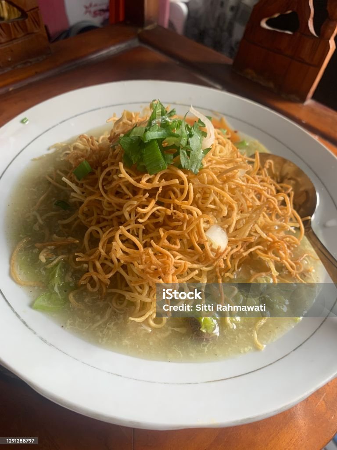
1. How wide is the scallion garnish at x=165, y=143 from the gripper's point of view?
approx. 5.1 centimeters
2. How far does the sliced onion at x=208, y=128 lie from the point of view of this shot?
approx. 30.9 centimeters
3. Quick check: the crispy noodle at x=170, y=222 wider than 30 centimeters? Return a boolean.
false
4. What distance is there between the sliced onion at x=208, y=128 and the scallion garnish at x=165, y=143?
approx. 3.2 centimeters
